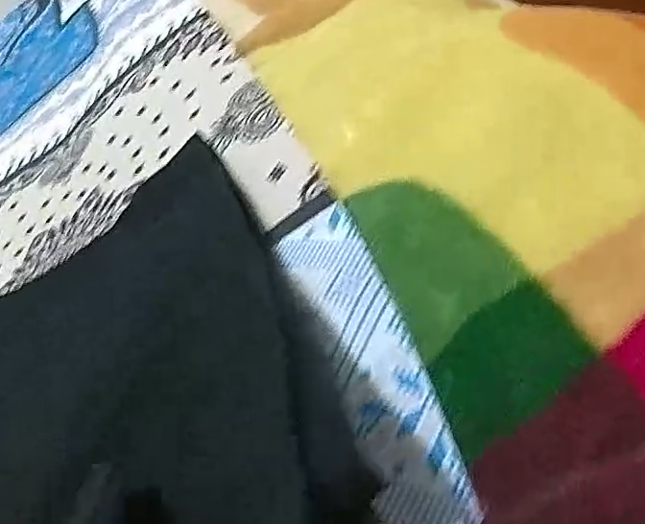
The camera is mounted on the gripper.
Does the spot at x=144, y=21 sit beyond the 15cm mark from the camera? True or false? true
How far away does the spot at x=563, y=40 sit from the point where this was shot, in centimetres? 18.9cm
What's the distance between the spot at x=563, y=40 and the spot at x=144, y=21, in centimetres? 29.1cm
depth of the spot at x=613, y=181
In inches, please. 5.9in
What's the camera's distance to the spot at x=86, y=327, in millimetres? 179mm
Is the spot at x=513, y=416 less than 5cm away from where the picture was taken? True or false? false
